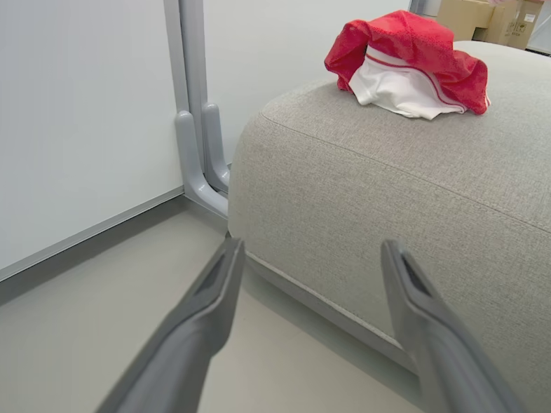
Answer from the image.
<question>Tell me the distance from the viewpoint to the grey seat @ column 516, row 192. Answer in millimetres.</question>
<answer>Approximately 335 millimeters</answer>
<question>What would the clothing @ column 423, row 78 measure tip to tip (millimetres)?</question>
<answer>Approximately 194 millimeters</answer>
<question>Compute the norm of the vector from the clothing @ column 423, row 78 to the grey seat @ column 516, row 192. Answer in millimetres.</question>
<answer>Approximately 187 millimeters</answer>
